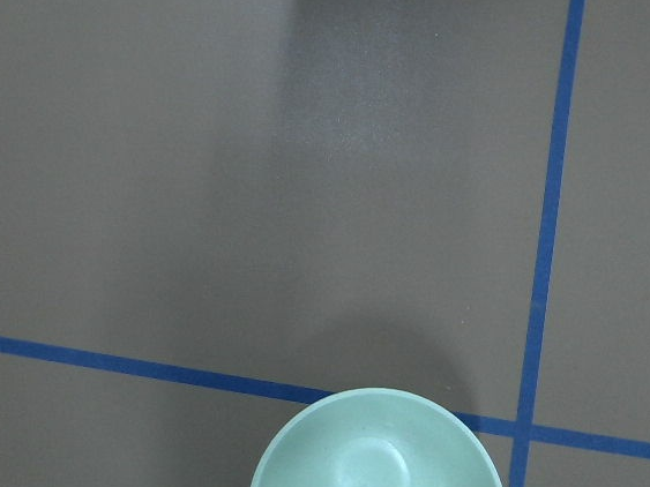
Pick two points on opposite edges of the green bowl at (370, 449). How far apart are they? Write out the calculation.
Physical span ~ 11.4 cm
Edge pixels: (266, 450), (484, 450)
Apparent span = 484 - 266 = 218 px
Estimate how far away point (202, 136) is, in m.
0.355
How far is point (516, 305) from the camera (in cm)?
34.1
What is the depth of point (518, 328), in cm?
34.0
